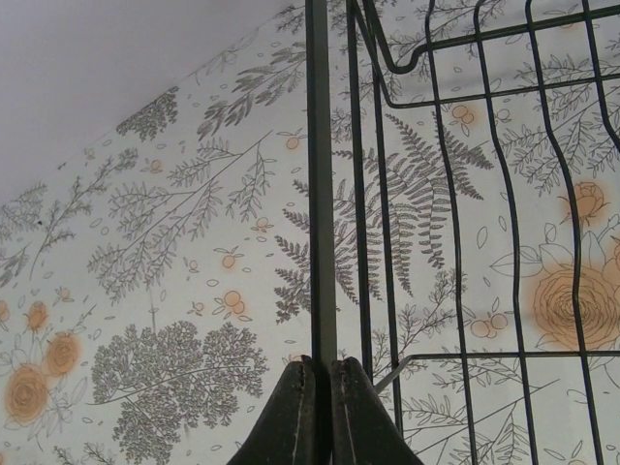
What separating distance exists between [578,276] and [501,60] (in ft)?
0.432

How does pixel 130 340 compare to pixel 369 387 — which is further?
pixel 130 340

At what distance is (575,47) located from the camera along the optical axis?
23.5 cm

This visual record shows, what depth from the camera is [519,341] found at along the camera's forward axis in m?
0.217

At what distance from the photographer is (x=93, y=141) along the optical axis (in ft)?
1.084

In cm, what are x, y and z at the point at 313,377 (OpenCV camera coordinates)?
(0.1, 2.9, 8.3)

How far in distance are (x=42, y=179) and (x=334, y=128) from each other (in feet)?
0.804

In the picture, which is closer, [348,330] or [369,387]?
[369,387]

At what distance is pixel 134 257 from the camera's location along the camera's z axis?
0.299 metres

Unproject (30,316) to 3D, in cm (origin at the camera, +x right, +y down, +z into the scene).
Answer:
(-21.2, 6.4, 31.8)

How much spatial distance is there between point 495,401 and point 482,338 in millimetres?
32

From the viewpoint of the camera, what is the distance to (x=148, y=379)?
278 millimetres

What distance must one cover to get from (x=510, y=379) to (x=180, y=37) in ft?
0.957

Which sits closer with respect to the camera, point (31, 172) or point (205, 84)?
point (205, 84)

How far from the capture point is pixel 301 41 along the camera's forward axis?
290mm

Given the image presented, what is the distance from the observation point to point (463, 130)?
0.246 m

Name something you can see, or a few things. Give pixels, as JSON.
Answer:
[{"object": "dish rack", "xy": [321, 194]}]

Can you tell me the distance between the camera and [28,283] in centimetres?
32.4
